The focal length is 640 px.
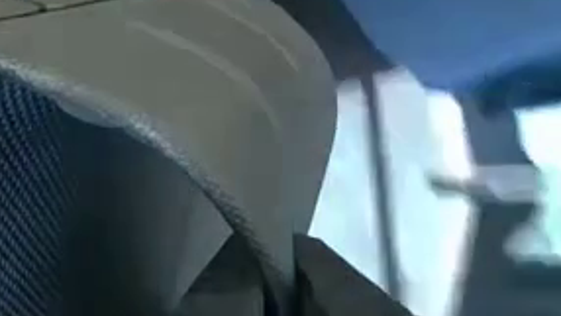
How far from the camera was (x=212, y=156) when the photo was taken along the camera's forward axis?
0.089 metres

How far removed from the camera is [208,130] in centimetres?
9.4

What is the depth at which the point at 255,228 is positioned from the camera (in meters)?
0.089

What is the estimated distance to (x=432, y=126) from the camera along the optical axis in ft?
6.850

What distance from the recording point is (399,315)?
77 millimetres
